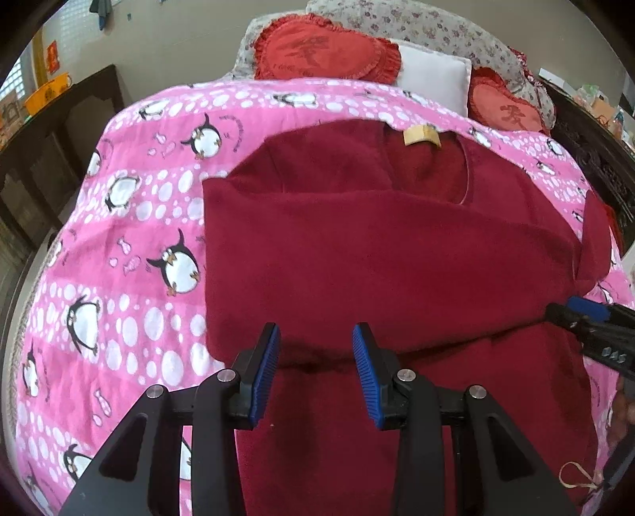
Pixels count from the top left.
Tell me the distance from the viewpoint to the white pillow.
Approx. 49.8 cm.
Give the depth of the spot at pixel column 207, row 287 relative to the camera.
Approx. 14.9 cm.
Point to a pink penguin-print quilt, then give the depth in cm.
column 119, row 246, 17.2 cm
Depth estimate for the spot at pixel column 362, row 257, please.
Approx. 15.7 cm.
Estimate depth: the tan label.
Approx. 20.1 cm.
